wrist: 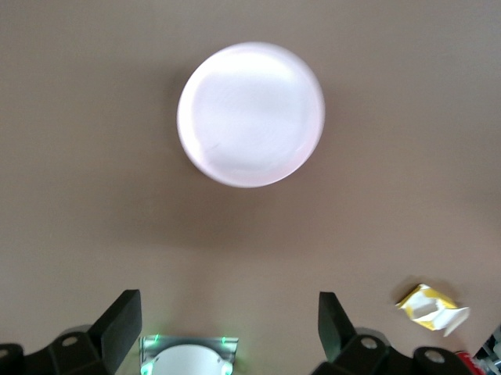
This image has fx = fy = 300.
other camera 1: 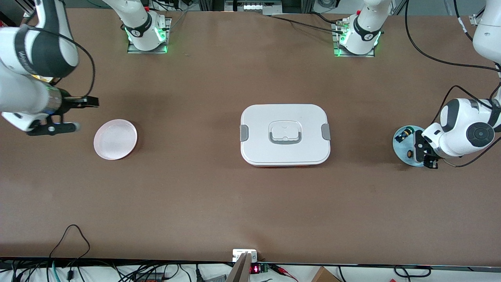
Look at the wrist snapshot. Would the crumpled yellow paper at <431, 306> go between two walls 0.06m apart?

No

